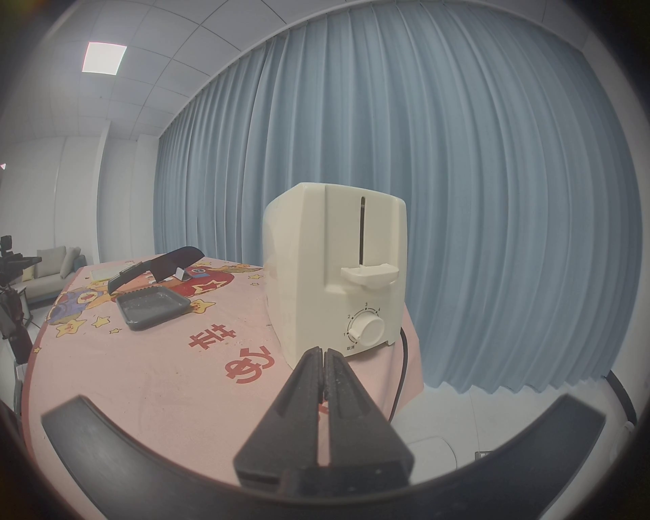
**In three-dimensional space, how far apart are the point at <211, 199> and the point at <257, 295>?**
Approximately 167 centimeters.

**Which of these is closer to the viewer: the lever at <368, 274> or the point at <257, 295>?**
The lever at <368, 274>.

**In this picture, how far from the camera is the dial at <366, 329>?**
Approximately 14 centimeters.

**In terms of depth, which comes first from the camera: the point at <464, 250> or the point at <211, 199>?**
The point at <464, 250>.

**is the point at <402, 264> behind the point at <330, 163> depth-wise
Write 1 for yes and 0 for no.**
0

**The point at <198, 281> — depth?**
Approximately 38 centimeters.

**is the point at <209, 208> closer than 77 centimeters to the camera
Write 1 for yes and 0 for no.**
0

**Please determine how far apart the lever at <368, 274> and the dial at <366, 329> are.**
Approximately 5 centimeters.

